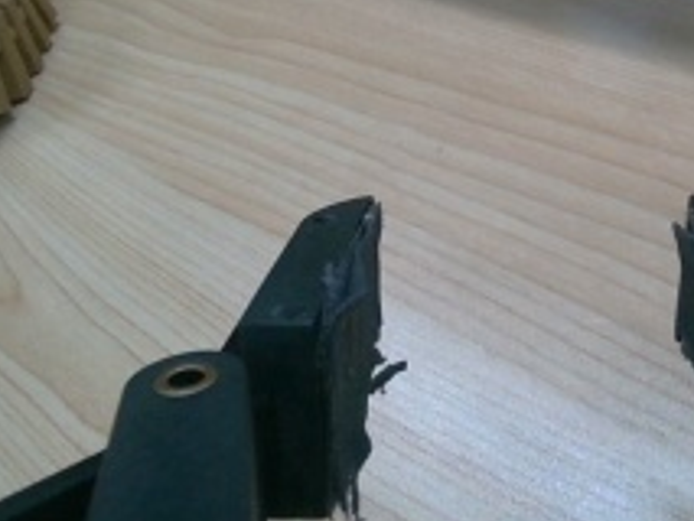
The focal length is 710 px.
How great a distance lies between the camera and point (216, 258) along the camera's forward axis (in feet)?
0.69

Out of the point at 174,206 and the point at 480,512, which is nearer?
the point at 480,512

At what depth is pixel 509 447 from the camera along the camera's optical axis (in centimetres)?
14.7

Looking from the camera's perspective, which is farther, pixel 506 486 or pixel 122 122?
pixel 122 122

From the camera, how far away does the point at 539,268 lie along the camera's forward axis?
172 mm

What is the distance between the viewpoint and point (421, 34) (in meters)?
0.25

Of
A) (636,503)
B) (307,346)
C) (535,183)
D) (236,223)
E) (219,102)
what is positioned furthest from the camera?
(219,102)

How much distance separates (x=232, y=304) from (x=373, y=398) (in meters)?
0.05

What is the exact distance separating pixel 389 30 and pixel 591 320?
5.80 inches

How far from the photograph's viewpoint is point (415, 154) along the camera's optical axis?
0.21 meters

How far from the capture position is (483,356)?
0.531 feet

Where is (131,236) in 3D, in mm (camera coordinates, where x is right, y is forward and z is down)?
(-64, 229, -8)

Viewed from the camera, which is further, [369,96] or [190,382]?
[369,96]

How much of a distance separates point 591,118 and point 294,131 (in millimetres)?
96

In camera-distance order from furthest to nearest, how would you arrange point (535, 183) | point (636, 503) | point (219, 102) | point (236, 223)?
point (219, 102), point (236, 223), point (535, 183), point (636, 503)

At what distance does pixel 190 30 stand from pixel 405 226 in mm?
159

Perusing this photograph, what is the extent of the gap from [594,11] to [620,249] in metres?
0.11

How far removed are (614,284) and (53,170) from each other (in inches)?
7.73

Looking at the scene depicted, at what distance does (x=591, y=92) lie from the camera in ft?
0.67

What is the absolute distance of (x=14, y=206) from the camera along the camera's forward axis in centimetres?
25.8

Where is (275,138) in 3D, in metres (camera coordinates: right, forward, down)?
(-0.023, 0.238, -0.040)

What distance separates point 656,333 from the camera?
15.1cm

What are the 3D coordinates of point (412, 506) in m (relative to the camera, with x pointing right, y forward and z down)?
(0.014, 0.147, 0.050)
